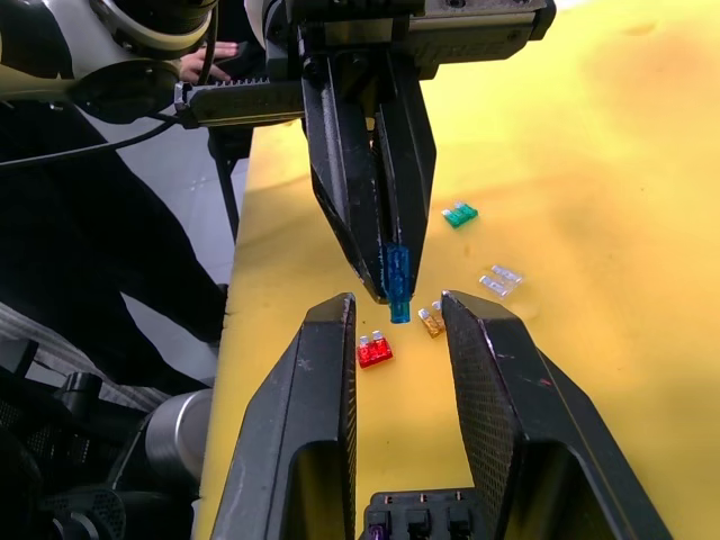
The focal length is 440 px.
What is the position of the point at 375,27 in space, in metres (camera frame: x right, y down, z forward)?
(0.004, -0.064, 0.115)

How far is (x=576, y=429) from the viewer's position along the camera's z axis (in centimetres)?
6.1

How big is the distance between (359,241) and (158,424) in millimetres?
358

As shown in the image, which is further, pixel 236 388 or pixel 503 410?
pixel 236 388

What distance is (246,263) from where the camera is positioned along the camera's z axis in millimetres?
319

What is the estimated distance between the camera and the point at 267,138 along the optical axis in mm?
410

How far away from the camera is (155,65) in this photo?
0.830 ft

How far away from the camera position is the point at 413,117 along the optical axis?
12.1 cm

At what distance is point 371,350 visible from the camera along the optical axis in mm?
234

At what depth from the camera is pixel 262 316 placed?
11.25 inches

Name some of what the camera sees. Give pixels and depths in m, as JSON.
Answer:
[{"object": "tiny translucent blue blade fuse", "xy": [396, 278], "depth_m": 0.100}]

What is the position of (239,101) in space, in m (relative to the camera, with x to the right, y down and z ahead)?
(-0.039, -0.055, 0.142)

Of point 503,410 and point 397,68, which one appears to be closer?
point 503,410

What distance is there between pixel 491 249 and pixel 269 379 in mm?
215

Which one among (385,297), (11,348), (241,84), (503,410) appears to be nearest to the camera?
(503,410)

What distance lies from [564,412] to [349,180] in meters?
0.068

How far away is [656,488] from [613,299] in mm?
89

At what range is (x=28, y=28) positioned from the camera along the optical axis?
0.213 m
